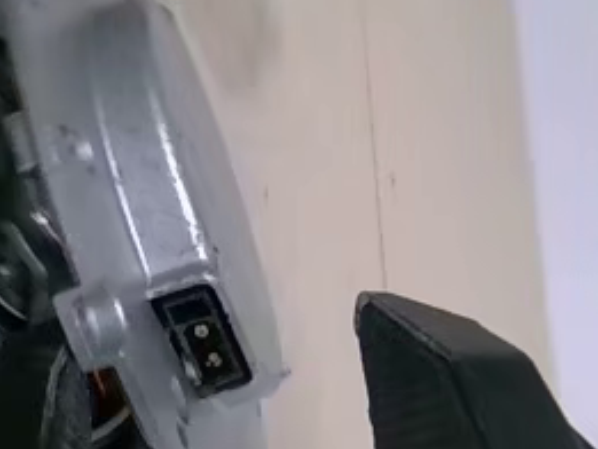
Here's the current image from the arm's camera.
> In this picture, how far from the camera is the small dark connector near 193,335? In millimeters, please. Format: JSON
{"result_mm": 99}
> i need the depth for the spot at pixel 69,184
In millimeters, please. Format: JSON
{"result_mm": 93}
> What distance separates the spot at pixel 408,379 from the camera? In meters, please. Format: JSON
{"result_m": 0.084}
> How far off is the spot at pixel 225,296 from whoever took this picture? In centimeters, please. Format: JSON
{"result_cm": 9.7}
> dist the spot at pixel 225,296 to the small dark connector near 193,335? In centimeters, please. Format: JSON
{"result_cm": 0.6}
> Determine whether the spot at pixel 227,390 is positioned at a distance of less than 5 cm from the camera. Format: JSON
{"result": false}
